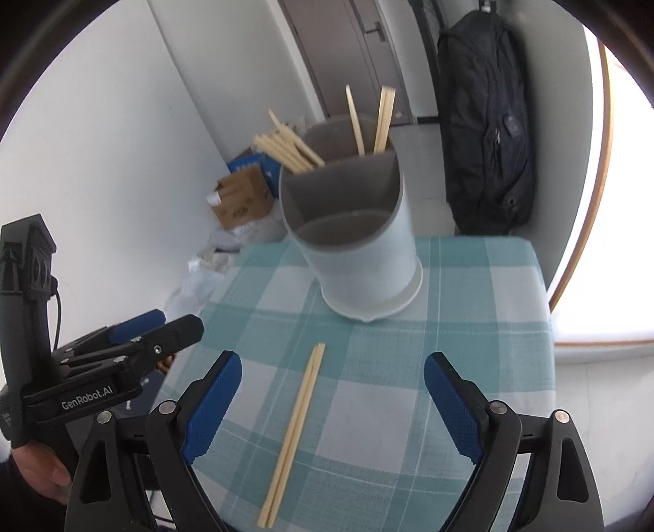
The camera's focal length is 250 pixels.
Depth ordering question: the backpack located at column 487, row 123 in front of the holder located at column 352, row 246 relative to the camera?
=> No
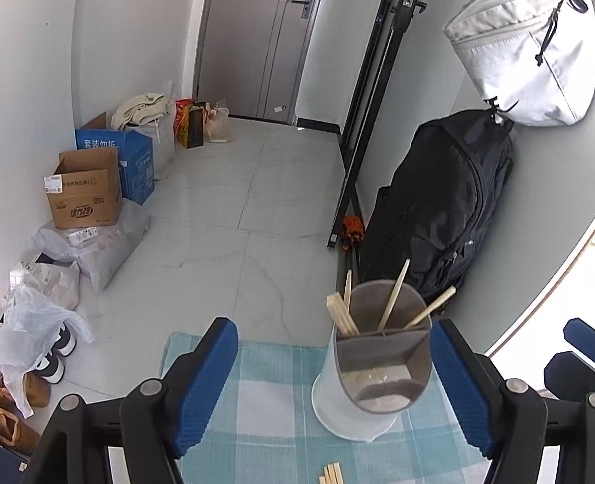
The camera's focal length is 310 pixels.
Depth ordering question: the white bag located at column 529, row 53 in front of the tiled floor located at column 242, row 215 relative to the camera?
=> Yes
